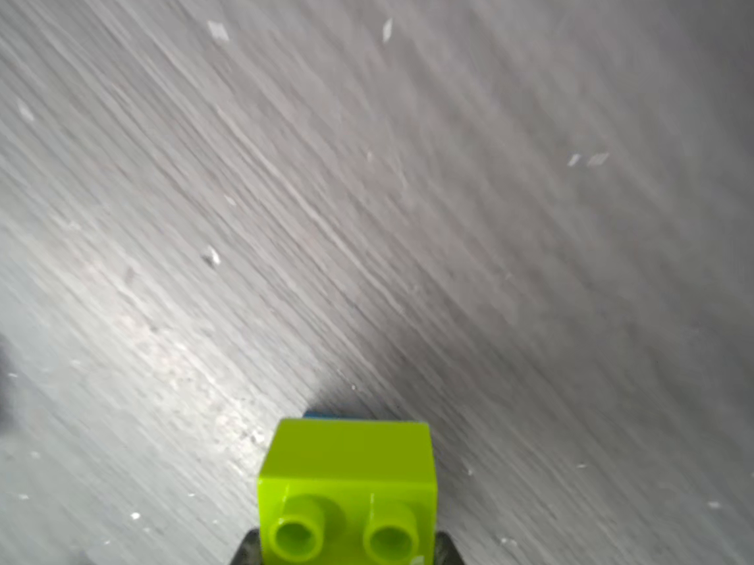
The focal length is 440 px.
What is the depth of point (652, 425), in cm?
12.4
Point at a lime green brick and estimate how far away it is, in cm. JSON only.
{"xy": [348, 483], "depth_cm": 7.5}
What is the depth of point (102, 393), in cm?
13.3
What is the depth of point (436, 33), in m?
0.110
